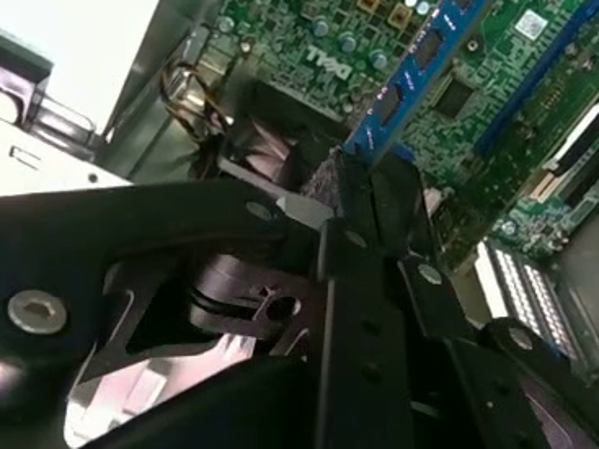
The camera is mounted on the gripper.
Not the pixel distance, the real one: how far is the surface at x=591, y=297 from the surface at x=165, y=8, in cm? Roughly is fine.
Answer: It's about 27 cm.
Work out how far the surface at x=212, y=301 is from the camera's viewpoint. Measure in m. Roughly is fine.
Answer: 0.11 m.
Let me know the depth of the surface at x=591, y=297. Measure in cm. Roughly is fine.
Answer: Looks like 35 cm.
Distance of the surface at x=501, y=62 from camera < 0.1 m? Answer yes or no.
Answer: No.
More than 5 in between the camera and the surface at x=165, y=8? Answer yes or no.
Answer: Yes.
